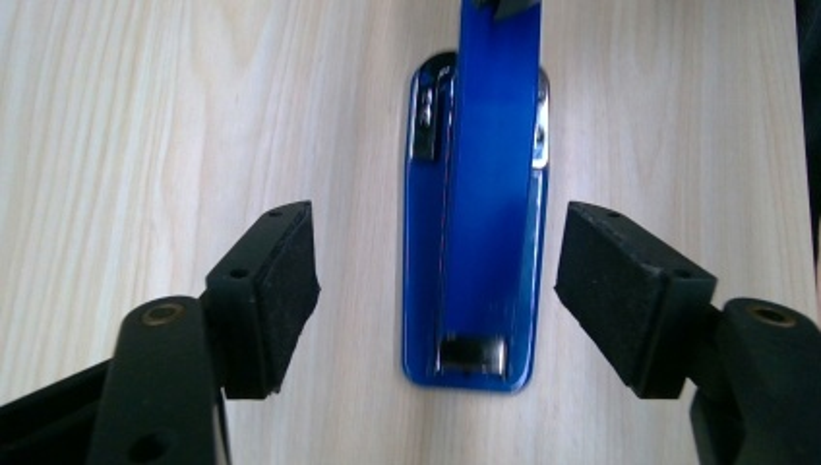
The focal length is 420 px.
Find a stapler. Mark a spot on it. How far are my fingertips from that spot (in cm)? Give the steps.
Where the fingertips would meet: at (448, 240), depth ~ 11.2 cm
Stapler: at (477, 150), depth ~ 12.2 cm
Forward = object depth - fingertip depth = 12.2 - 11.2 = 1.0 cm
Right of the fingertips ~ 0.9 cm
Down from the fingertips ~ -2.6 cm
Straight-line distance = sqrt(forward**2 + right**2 + down**2) = sqrt(1.0**2 + 0.9**2 + (-2.6)**2) = 2.9 cm
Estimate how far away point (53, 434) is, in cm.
5.9
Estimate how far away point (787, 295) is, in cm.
16.2
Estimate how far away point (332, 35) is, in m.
0.189
